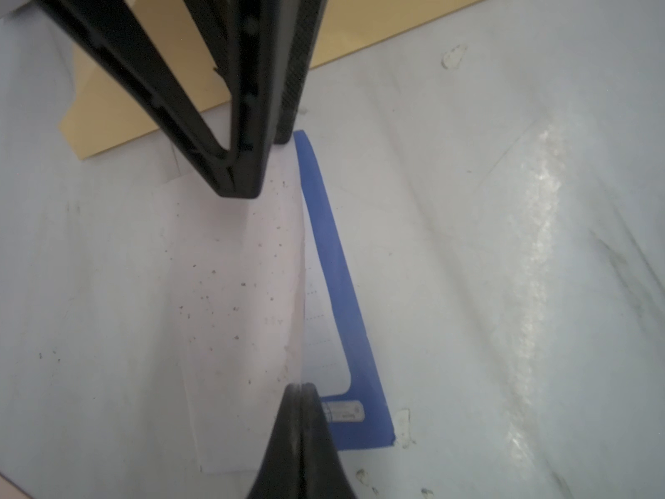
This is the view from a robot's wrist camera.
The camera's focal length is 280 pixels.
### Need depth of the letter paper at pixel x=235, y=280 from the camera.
12.5 centimeters

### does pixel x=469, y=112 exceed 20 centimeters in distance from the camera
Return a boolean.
false

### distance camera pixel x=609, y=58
11.1 centimeters

